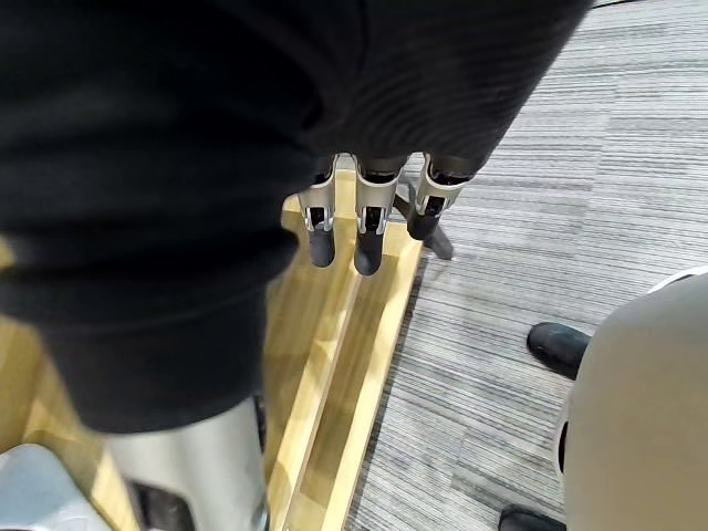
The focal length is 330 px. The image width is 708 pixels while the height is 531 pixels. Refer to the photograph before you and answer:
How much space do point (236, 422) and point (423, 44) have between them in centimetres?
6.6

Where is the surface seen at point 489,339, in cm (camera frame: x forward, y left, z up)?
(52.8, -23.1, -9.2)

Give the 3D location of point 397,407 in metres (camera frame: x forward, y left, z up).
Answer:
(0.575, -0.092, -0.219)

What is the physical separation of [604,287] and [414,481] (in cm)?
41.5

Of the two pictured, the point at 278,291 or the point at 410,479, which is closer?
the point at 278,291

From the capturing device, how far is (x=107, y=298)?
0.141 feet

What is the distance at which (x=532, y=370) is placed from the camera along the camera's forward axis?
49.4 cm

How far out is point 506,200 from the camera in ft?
1.814

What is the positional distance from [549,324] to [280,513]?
17.08 inches

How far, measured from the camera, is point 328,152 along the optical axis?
6.8 centimetres

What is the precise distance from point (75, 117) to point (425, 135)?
0.192ft

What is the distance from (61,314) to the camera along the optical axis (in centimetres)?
4.2

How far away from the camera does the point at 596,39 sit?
533mm

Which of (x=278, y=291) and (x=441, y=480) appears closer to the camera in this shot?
(x=278, y=291)

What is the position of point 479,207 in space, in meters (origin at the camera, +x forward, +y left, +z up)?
(0.571, -0.233, 0.127)

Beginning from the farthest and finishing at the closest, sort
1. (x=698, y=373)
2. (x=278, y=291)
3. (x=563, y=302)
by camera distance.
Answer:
(x=563, y=302), (x=278, y=291), (x=698, y=373)

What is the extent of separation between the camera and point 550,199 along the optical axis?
0.523m

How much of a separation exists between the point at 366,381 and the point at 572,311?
0.320 metres

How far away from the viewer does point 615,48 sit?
20.35 inches

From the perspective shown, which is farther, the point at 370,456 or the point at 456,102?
the point at 370,456

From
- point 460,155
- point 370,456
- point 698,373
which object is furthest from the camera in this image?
point 370,456

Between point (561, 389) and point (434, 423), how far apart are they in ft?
0.634

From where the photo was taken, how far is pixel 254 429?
0.064 m
